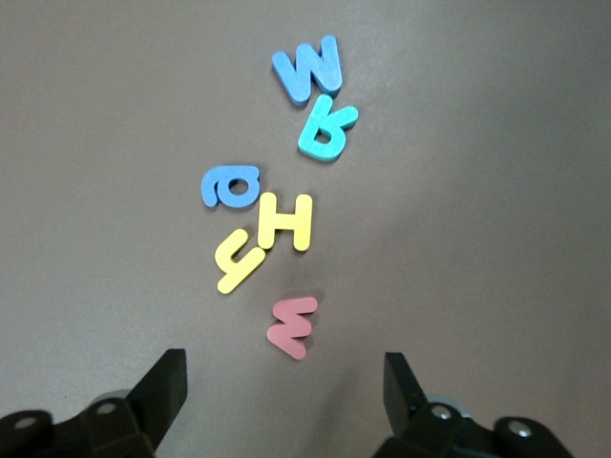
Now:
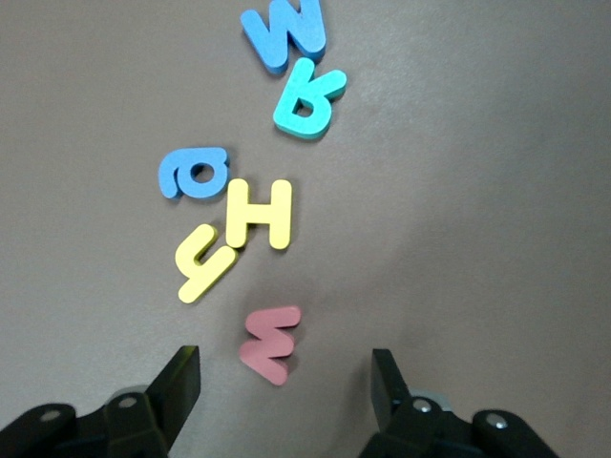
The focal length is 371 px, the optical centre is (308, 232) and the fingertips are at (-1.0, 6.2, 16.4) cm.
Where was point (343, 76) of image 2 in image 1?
[355, 112]
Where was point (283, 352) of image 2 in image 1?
[303, 333]
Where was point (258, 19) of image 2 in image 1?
[286, 60]
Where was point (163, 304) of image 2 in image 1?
[203, 294]
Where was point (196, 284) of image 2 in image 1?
[232, 278]
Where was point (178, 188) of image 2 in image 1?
[217, 198]
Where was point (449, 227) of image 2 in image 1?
[436, 235]
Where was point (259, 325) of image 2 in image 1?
[283, 312]
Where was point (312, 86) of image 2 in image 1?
[330, 118]
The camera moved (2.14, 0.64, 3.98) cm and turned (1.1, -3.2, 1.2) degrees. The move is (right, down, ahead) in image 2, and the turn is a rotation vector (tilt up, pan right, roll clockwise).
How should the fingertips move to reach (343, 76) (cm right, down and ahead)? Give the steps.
Match in image 1: (355, 112)
Lens distortion: small
With the camera's turn undone = (355, 112) rotated by (-1.1, 3.2, -1.2) degrees = (373, 118)
Shift in y = 118 - 76 = 42 px
Pixels from centre = 118 - 232 = -114 px
Depth = (focal length * move down - pixels from centre * move ahead) / shift = (371 * 0.64 - (-114) * 3.98) / 42 = (237.44 - (-453.72)) / 42 = 691.16 / 42 = 16.5 cm
Right of the camera = (x - centre x) * depth / focal length = (343 - 308) * 16.5 / 371 = 1.6 cm
Down from the camera = (y - centre y) * depth / focal length = (76 - 232) * 16.5 / 371 = -6.9 cm
From the fingertips = (right, down, depth) - fingertips = (1.6, -6.9, 16.5) - (-1.0, 6.2, 16.4) = (2.6, -13.1, 0.1) cm
Between the fingers? no
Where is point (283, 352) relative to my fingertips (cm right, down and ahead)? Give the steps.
Match in image 1: (303, 333)
Lens distortion: small
With the camera's turn undone = (303, 333) rotated by (-1.1, 3.2, -1.2) degrees = (326, 341)
Shift in x = 326 - 283 = 43 px
Pixels from centre = 326 - 308 = 18 px
Depth = (focal length * move right - pixels from centre * move ahead) / shift = (371 * 2.14 - 18 * 3.98) / 43 = (793.94 - 71.64) / 43 = 722.3 / 43 = 16.8 cm
Right of the camera = (x - centre x) * depth / focal length = (283 - 308) * 16.8 / 371 = -1.1 cm
Down from the camera = (y - centre y) * depth / focal length = (352 - 232) * 16.8 / 371 = 5.4 cm
From the fingertips = (right, down, depth) - fingertips = (-1.1, 5.4, 16.8) - (-1.0, 6.2, 16.4) = (-0.1, -0.8, 0.4) cm
Between the fingers? yes
